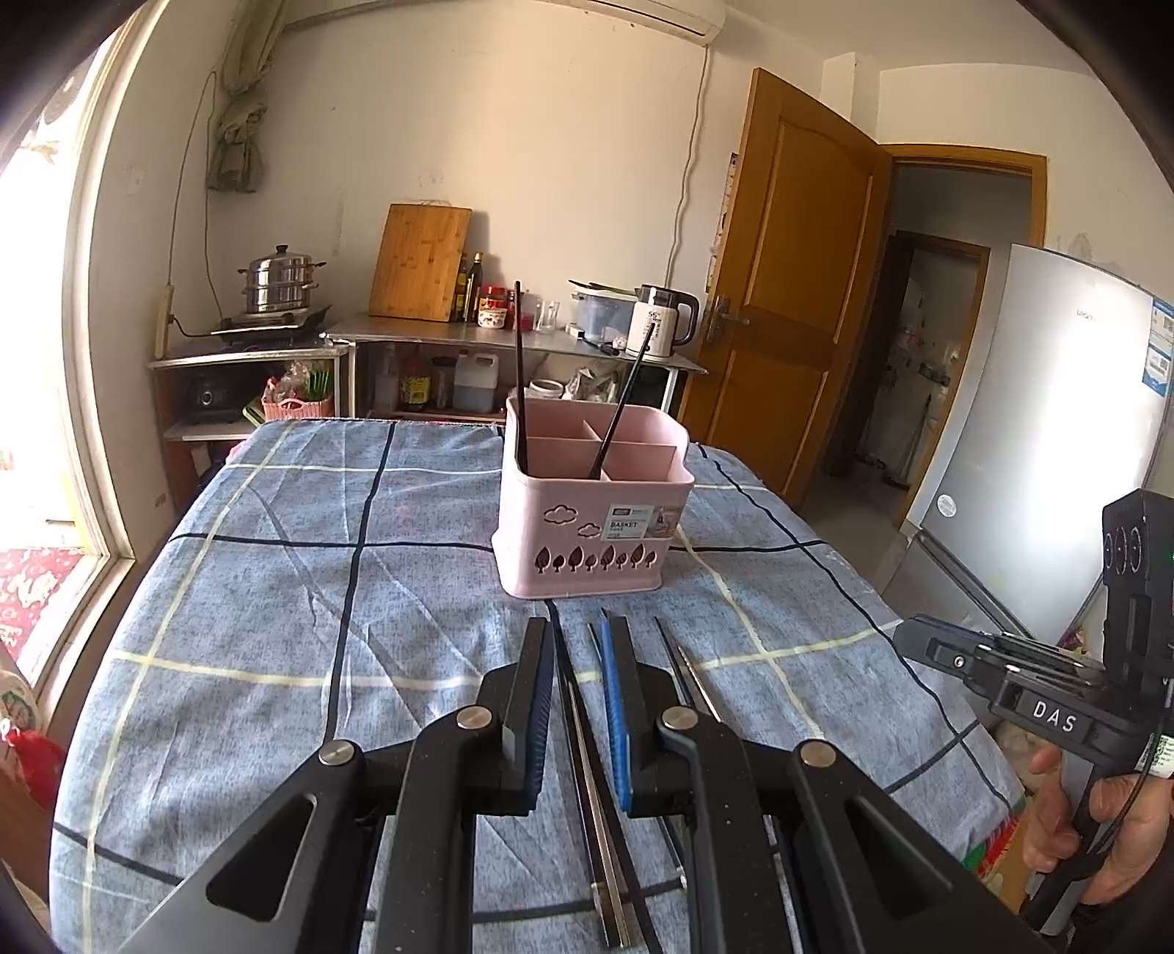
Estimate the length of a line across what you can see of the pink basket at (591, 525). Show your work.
Physical size ~ 17.3 cm
Opposite edges: (586, 595), (603, 403)
Size in pixels = sqrt((603 - 586)**2 + (595 - 403)**2) = 193 px
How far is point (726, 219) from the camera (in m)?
1.277
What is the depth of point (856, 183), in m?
1.203
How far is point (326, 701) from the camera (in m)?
0.238
